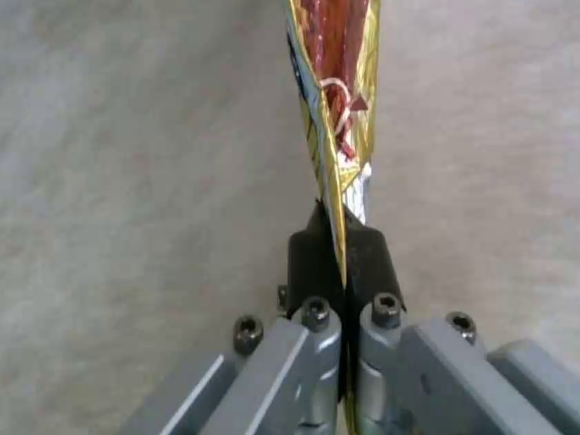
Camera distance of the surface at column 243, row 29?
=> Depth: 19.3 cm.
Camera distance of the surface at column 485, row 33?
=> Depth: 22.3 cm.
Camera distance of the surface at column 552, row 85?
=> Depth: 22.6 cm.
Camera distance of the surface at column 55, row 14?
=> Depth: 17.8 cm.
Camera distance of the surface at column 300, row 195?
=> Depth: 18.2 cm.
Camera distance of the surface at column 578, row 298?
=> Depth: 20.6 cm.
